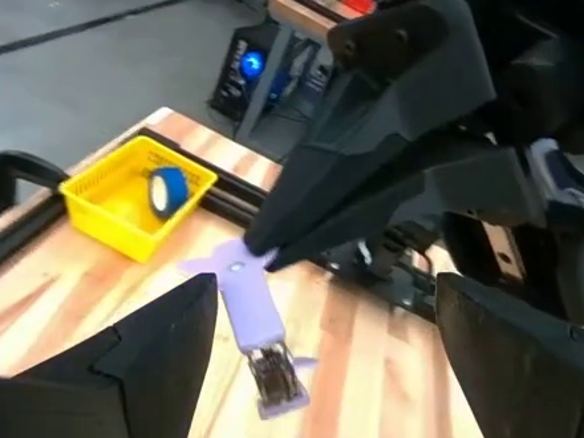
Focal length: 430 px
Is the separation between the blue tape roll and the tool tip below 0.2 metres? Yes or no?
No

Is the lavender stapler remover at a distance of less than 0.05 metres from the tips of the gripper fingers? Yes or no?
Yes

